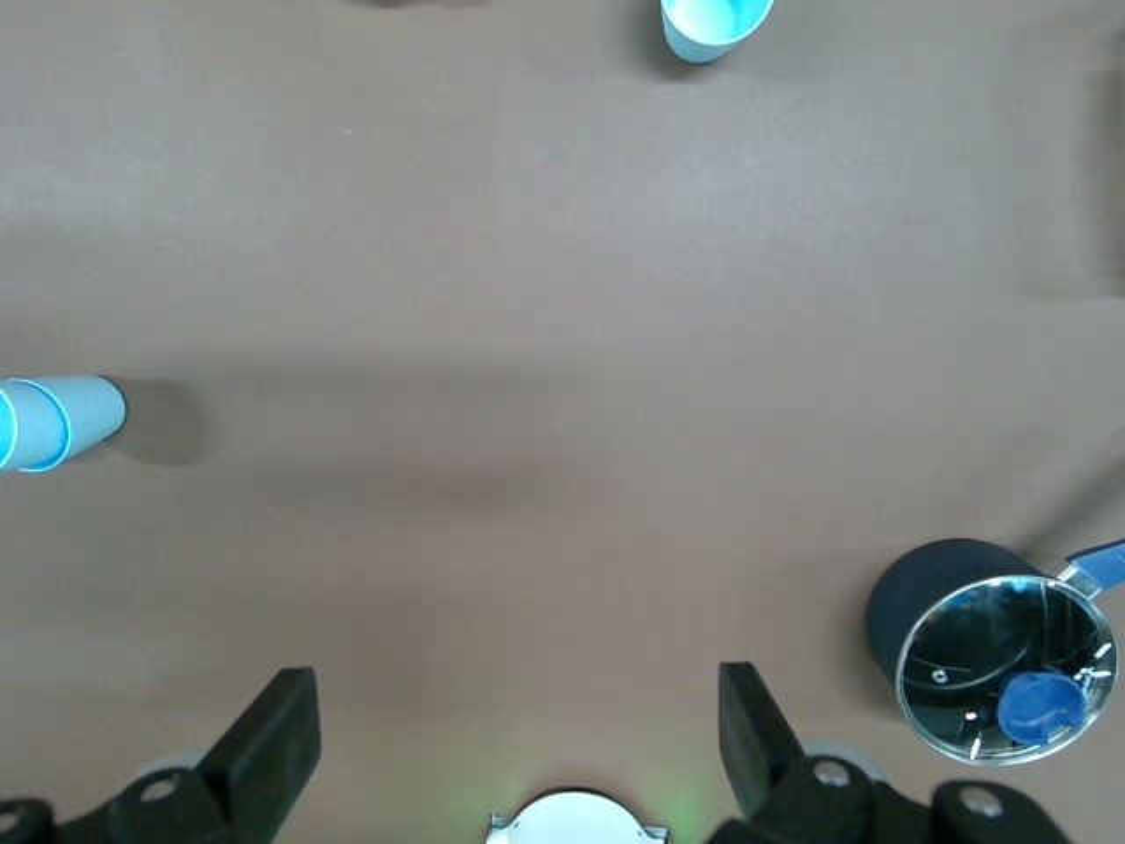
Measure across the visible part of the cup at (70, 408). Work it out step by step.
Physical span ≈ 6.6 cm
Edge pixels: (67, 377), (75, 454)
Apparent span = √((75 − 67)² + (454 − 377)²) = 77 px
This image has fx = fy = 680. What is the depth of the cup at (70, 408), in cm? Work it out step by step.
Depth = focal length × physical span ÷ apparent span = 680 × 6.6 ÷ 77 = 58.3 cm
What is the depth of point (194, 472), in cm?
62.9
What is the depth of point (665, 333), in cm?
57.6
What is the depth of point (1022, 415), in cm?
57.6
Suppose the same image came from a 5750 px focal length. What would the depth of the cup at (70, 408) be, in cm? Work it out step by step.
Depth = focal length × physical span ÷ apparent span = 5750 × 6.6 ÷ 77 = 492.9 cm
